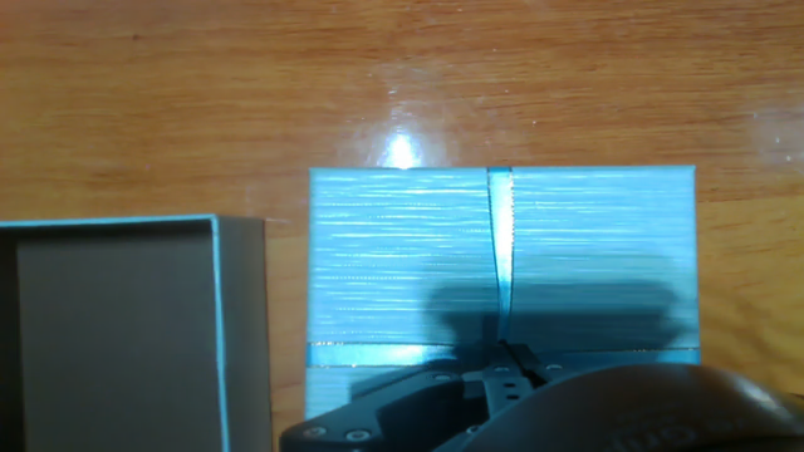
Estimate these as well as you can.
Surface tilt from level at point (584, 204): 2 degrees
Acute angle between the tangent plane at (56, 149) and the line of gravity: 90 degrees
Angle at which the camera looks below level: 88 degrees
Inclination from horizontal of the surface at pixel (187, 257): 1 degree
